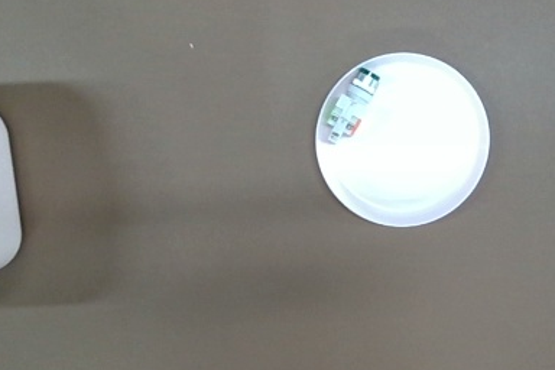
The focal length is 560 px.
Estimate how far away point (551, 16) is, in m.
0.59
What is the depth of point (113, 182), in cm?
63.5
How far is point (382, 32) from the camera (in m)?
0.60
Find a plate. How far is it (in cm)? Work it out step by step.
Location: (412, 161)
Edge pixels: (341, 201), (464, 78)
Span in pixels = sqrt((464 - 341)^2 + (201 - 78)^2) = 174 px
Actual span: about 18.5 cm
Distance = focal length * actual span / span in pixels = 560 * 18.5 / 174 = 59.5 cm
